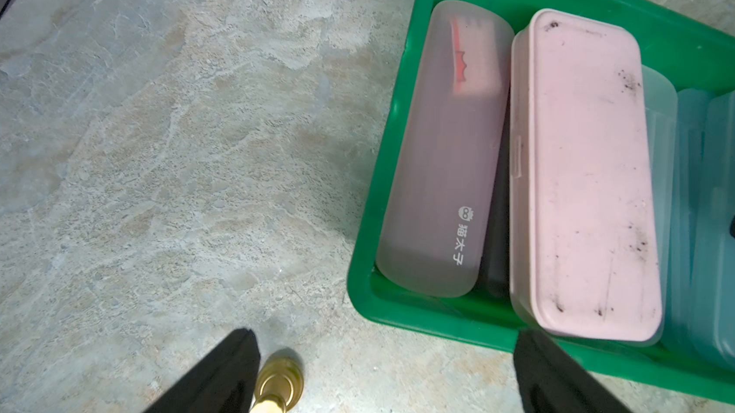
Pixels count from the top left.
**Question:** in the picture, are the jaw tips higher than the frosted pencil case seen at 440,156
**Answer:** no

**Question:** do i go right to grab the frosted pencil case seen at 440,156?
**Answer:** yes

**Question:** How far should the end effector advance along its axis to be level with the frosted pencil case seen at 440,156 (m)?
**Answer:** 0.131m

